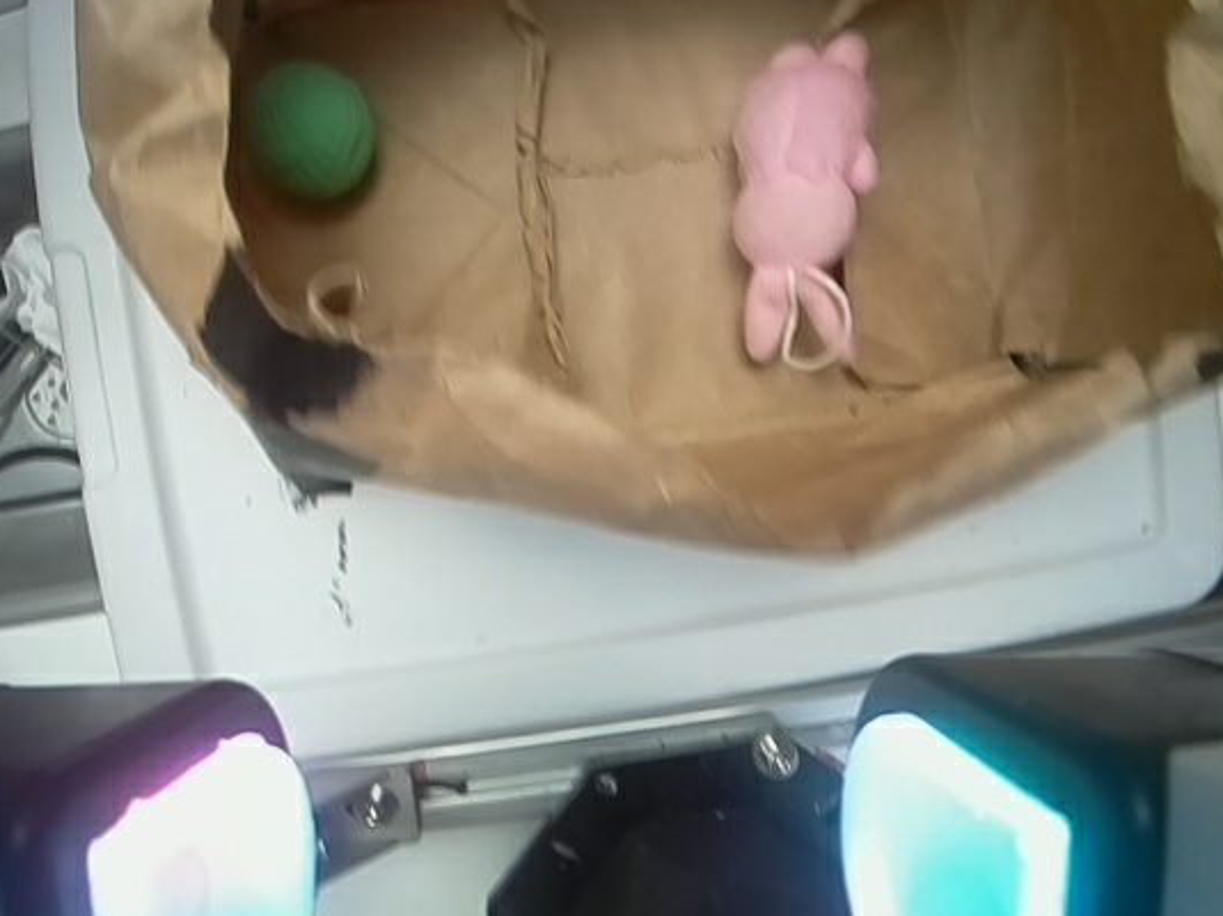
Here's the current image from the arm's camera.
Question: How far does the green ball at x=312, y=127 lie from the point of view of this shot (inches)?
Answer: 9.4 in

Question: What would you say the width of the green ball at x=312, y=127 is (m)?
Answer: 0.041 m

